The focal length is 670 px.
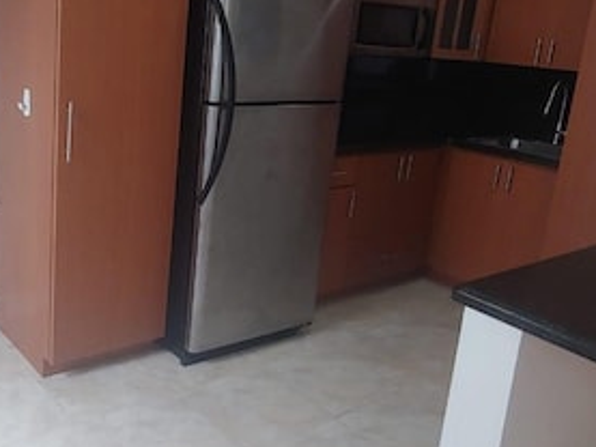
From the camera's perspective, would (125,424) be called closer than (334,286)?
Yes

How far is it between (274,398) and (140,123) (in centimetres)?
121

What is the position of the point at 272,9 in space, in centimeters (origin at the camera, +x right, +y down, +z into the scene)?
(-11, -83, 261)

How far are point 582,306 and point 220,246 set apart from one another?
5.02 ft

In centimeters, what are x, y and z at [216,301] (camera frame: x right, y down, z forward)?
(-36, 33, 284)

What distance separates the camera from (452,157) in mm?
4082

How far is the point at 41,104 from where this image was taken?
2355mm

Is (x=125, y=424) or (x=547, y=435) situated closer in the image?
(x=547, y=435)

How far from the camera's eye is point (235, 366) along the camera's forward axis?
294 cm

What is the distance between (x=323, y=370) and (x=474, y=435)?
4.63 feet

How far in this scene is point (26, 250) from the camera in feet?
8.51

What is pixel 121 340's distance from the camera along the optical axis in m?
2.73

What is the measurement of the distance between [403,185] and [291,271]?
1079 mm

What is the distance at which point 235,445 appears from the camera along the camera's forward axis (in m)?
2.39

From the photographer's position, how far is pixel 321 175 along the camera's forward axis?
10.2 ft

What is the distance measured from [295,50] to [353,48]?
0.77 metres

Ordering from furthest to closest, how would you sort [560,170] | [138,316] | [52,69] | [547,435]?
[560,170] > [138,316] > [52,69] > [547,435]

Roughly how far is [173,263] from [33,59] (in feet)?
3.34

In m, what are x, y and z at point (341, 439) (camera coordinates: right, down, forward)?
(0.14, 0.78, 2.55)

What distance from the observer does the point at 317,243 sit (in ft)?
10.5

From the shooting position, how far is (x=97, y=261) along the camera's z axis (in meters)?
2.56

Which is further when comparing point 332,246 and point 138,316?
point 332,246

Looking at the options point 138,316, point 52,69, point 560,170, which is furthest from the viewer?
point 560,170
